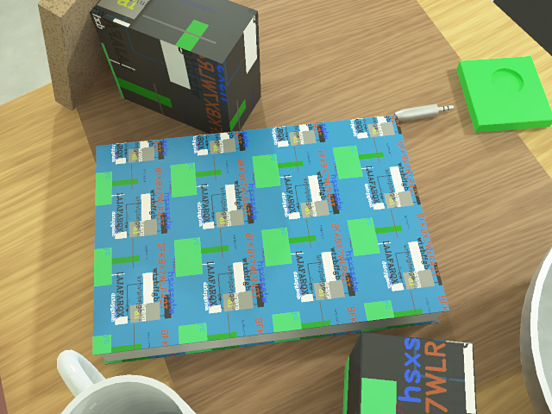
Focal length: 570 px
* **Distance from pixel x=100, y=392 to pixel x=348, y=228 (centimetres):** 18.6
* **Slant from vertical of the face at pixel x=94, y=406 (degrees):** 0
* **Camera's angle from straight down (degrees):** 27
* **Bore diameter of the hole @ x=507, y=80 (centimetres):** 2.6
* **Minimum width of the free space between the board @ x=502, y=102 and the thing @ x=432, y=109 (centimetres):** 1.3
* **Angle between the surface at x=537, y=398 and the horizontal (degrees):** 84
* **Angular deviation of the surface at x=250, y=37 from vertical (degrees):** 0
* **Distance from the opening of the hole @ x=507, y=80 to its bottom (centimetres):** 0.3
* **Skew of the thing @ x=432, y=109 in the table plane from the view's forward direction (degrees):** 79
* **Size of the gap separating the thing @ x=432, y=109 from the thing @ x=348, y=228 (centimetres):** 1.2
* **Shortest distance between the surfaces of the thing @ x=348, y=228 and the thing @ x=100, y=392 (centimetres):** 1.2
